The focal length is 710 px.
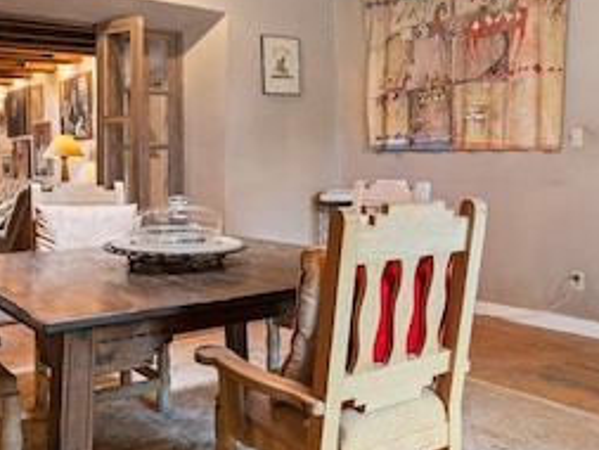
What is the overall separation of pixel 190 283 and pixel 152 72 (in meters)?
3.59

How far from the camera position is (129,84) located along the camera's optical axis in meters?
5.02

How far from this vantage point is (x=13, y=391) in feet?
6.55

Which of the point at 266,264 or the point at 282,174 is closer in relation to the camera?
the point at 266,264

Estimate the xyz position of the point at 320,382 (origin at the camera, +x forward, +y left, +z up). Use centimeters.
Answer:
(155, -5, -33)

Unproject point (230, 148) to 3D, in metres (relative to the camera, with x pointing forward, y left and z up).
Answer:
(5.17, 0.50, 0.58)

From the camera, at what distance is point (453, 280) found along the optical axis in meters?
1.73

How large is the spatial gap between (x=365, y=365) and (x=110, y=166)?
392 cm

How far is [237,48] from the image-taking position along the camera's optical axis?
5129mm

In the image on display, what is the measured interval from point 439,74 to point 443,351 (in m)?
3.59

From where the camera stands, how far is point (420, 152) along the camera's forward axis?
17.2 ft

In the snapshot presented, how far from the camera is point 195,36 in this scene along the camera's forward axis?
5316 millimetres

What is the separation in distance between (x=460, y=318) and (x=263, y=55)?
390 centimetres

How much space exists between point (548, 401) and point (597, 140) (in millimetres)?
1797

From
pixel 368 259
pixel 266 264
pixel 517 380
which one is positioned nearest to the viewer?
pixel 368 259

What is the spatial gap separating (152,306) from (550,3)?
3.60m

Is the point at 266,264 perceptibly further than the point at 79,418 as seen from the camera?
Yes

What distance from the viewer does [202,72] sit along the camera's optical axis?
208 inches

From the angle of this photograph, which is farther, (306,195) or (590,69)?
(306,195)

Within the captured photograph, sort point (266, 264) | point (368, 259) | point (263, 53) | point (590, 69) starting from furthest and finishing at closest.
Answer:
point (263, 53) → point (590, 69) → point (266, 264) → point (368, 259)

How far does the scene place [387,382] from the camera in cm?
164

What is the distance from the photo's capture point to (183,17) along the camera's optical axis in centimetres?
511

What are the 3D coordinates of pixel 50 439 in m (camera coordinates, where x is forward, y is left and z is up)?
(1.64, 0.55, -0.47)
